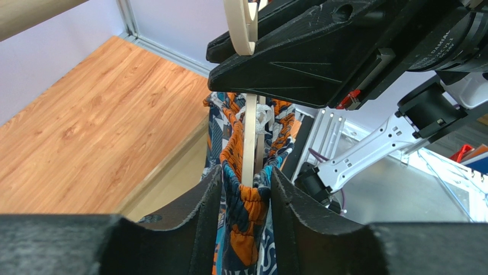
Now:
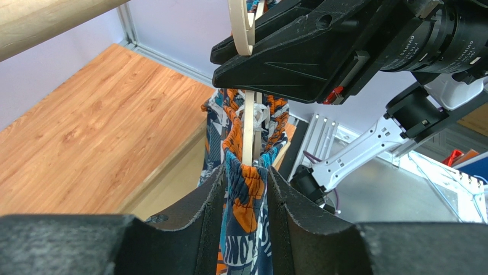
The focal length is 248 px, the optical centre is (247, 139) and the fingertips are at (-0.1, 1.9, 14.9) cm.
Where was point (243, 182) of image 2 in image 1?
[242, 207]
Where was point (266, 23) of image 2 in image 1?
[271, 15]
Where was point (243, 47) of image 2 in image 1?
[242, 46]
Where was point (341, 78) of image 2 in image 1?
[360, 80]
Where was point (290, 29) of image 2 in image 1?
[301, 22]
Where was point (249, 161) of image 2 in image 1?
[249, 177]
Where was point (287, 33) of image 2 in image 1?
[297, 27]
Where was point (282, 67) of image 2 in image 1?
[290, 67]
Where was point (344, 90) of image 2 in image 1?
[361, 94]
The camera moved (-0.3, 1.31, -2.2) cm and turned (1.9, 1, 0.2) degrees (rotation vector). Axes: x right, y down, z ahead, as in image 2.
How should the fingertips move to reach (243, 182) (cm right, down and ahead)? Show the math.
Match in image 1: (242, 207)
Lens distortion: small
With the camera's turn undone = (242, 207) rotated by (-1.9, -1, -0.2) degrees = (238, 216)
Shift in y = 216 - 182 = 34 px
Pixels from centre = 216 - 139 = 77 px
Depth = (focal length * move down - pixels from centre * move ahead) / shift = (248 * 1.31 - 77 * (-2.2)) / 34 = (324.88 - (-169.4)) / 34 = 494.28 / 34 = 14.5 cm
Right of the camera = (x - centre x) * depth / focal length = (243 - 247) * 14.5 / 248 = -0.2 cm
Down from the camera = (y - centre y) * depth / focal length = (182 - 139) * 14.5 / 248 = 2.5 cm
From the fingertips = (right, down, depth) - fingertips = (-0.2, 2.5, 14.5) - (-0.1, 1.9, 14.9) = (-0.1, 0.6, -0.4) cm
Between the fingers? yes
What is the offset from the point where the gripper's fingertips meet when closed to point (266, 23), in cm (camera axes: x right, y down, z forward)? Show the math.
Match in image 1: (271, 15)
Lens distortion: small
With the camera's turn undone = (271, 15) rotated by (-1.9, -1, -0.2) degrees = (266, 25)
Shift in y = 25 - 23 = 2 px, too small to triangulate
Estimated depth ≈ 16.5 cm
Right of the camera = (x - centre x) * depth / focal length = (266 - 247) * 16.5 / 248 = 1.3 cm
Down from the camera = (y - centre y) * depth / focal length = (23 - 139) * 16.5 / 248 = -7.7 cm
From the fingertips = (right, down, depth) - fingertips = (1.3, -7.7, 16.5) - (-0.1, 1.9, 14.9) = (1.4, -9.6, 1.6) cm
Between the fingers? no
